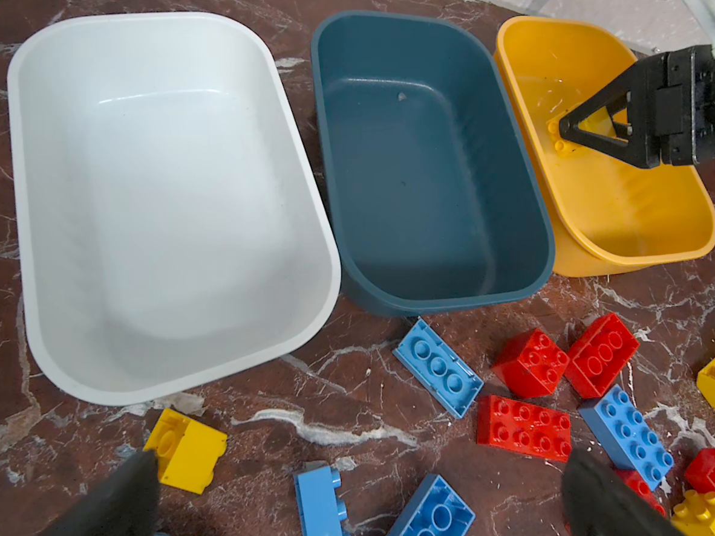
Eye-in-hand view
In this image, would the yellow tub located at (634, 219) be right or left of the yellow lego located at (186, 443)?
right

Does the yellow tub located at (634, 219) need to move down or up in the image so that it reaches the yellow lego located at (186, 443)?
down

To get the white tub located at (178, 252) over to the yellow tub located at (634, 219), would it have to go right or left in the image?
right

Is the yellow tub located at (634, 219) a place that the yellow lego located at (186, 443) reaches by moving closer to the camera or farther from the camera?
farther

Relative to where the yellow lego located at (186, 443) is in the frame, is the white tub located at (178, 252) up or down?
up

